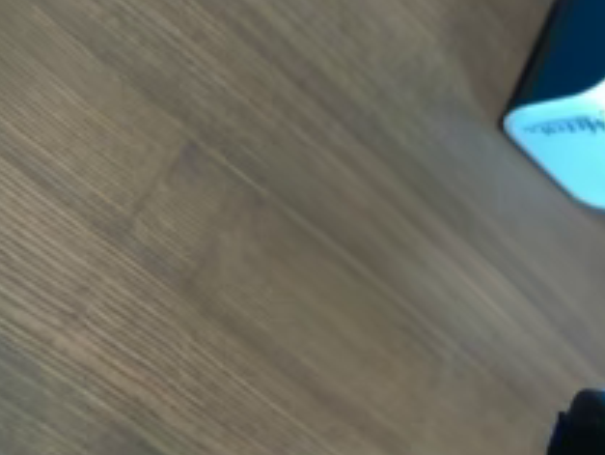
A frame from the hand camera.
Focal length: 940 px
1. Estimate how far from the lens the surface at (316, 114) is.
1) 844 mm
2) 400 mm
2) 400 mm
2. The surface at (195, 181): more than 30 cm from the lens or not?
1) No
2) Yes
2) Yes
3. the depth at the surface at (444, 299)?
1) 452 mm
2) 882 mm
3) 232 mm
1) 452 mm
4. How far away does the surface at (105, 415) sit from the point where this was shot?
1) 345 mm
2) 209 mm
1) 345 mm
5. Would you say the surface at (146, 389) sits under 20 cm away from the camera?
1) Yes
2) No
2) No
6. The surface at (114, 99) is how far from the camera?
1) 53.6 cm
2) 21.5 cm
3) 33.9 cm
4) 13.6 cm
3) 33.9 cm
